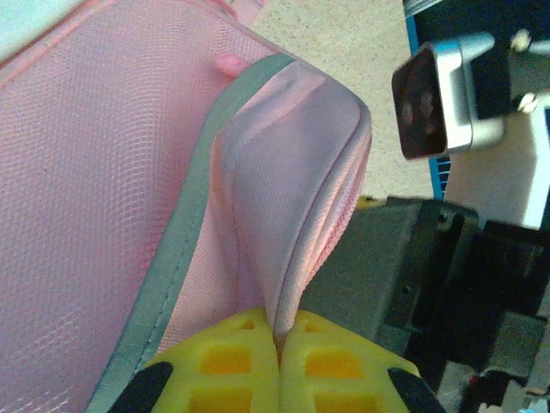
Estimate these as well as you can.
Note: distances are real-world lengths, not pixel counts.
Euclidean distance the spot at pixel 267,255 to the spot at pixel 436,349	0.059 m
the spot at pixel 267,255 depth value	0.089 m
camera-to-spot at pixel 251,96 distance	0.126 m
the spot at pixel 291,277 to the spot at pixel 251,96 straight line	0.075 m
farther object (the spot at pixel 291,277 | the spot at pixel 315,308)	The spot at pixel 315,308
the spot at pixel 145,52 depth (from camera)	0.149 m
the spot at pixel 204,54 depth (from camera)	0.156 m
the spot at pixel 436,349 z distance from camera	0.099 m
